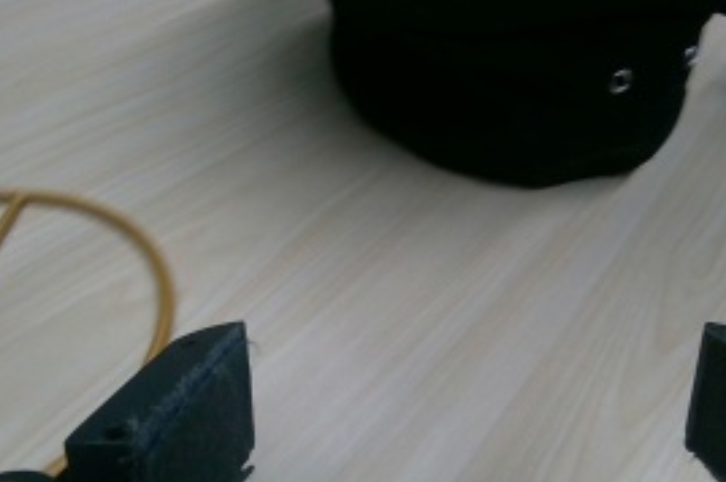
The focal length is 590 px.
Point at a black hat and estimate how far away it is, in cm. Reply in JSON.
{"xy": [526, 90], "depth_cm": 25.3}
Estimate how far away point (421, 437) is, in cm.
20.4
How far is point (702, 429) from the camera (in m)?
0.095
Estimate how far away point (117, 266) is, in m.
0.240
